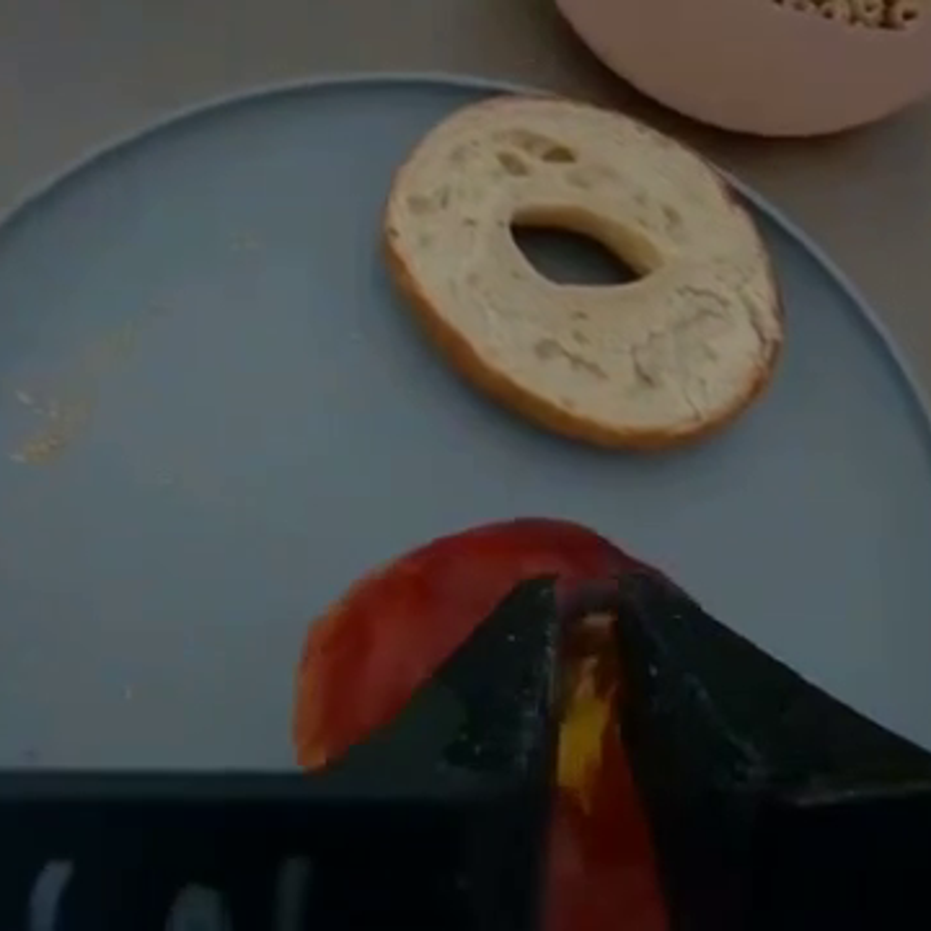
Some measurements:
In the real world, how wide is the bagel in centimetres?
11.2 centimeters

